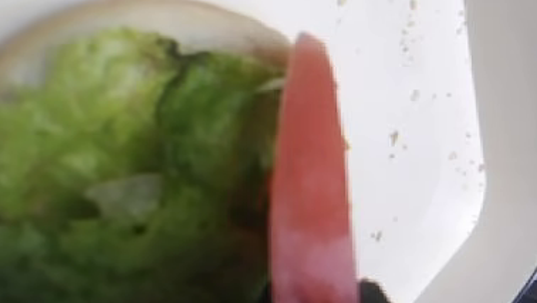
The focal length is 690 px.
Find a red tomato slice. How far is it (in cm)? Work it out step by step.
Location: (308, 205)
Opposite edges: (273, 292), (357, 285)
Span in pixels = √((357 - 273)² + (292 - 285)²) = 84 px
True span ≈ 1.2 cm
Depth = focal length · true span / span in pixels = 690 · 1.2 / 84 = 9.9 cm
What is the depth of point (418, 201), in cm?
21.9
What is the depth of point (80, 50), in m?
0.103
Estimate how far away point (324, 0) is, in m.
0.162
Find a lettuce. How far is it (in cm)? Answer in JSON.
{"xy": [76, 246], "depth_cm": 10.4}
